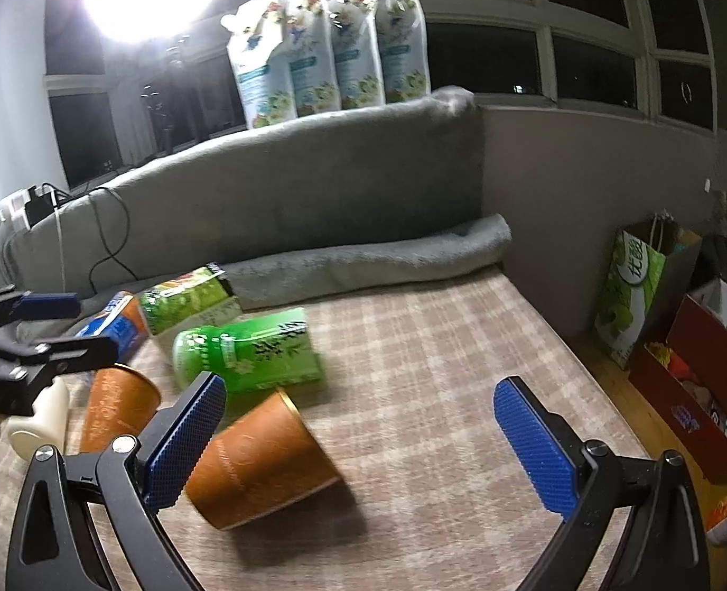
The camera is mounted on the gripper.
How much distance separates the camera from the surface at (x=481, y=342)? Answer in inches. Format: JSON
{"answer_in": 10.8}
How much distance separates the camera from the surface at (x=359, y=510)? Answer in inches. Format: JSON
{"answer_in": 6.6}
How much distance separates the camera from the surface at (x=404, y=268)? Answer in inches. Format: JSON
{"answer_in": 13.7}
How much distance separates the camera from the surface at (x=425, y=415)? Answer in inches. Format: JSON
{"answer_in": 8.8}
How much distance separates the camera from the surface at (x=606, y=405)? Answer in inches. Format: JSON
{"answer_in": 7.1}
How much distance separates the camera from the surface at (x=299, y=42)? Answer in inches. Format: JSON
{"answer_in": 13.9}
